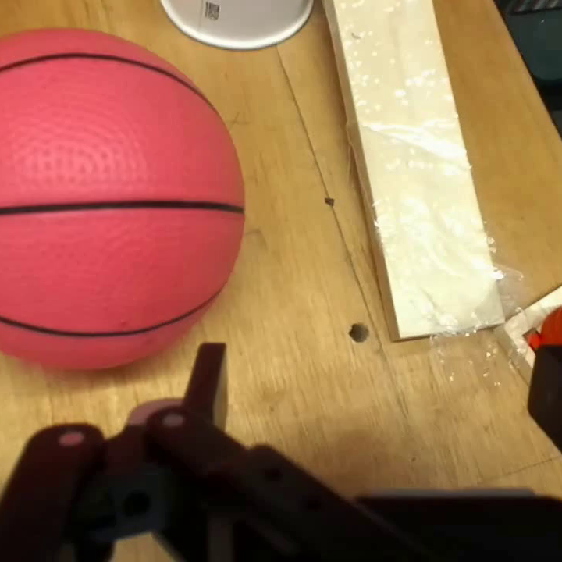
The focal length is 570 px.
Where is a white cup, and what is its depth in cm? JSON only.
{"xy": [234, 24], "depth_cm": 31.4}
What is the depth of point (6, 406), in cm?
24.5
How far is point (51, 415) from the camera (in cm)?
24.6
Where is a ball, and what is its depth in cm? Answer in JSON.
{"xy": [68, 178], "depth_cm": 16.5}
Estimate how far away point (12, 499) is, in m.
0.091
